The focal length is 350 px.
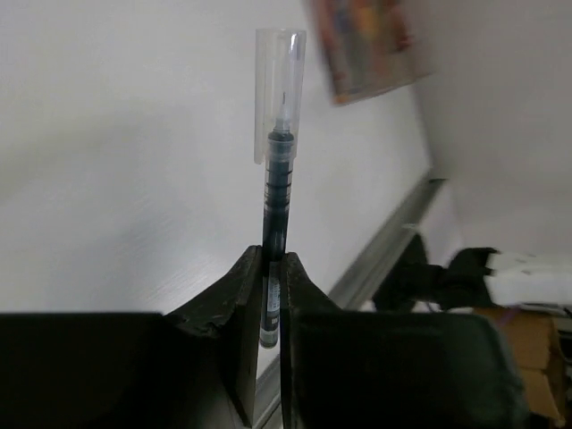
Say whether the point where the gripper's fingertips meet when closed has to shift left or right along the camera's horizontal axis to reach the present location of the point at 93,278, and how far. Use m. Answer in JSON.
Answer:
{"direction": "left", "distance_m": 0.136}

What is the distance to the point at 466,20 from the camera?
604 millimetres

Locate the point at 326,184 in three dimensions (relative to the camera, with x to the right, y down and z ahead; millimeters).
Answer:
(54, -44, 465)

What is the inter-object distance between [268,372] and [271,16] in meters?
0.400

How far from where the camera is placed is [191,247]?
317 mm

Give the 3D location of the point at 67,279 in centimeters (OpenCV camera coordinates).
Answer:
(-15.4, 4.3, 24.5)

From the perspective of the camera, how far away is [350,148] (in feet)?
1.669

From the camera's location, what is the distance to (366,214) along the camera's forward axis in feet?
1.756

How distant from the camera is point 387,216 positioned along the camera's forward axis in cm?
58.2

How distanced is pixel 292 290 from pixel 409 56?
1.930 ft

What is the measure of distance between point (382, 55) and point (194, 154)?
0.392 metres

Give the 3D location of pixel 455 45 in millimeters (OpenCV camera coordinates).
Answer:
(308, -314, 633)

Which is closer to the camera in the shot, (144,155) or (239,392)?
(239,392)

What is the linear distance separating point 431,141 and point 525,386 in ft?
1.821

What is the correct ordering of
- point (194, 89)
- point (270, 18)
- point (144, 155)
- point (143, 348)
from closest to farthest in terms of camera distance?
1. point (143, 348)
2. point (144, 155)
3. point (194, 89)
4. point (270, 18)

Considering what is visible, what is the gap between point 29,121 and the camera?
23.2cm

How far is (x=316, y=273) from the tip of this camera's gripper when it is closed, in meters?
0.302

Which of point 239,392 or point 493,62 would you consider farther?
point 493,62

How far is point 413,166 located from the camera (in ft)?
2.165

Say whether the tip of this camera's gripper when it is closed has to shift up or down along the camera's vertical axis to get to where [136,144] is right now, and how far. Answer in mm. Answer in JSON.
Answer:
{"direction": "up", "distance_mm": 76}

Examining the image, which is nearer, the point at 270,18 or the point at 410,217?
the point at 270,18

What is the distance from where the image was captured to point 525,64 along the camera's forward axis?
58.5cm

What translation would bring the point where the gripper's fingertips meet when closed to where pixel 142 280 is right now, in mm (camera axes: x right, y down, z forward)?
(-110, 34, 134)

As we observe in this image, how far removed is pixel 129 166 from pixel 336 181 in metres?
0.280

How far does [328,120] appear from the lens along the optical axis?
473 millimetres

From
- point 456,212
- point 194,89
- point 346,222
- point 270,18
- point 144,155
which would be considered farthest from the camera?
point 456,212

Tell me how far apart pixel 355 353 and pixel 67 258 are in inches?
10.55
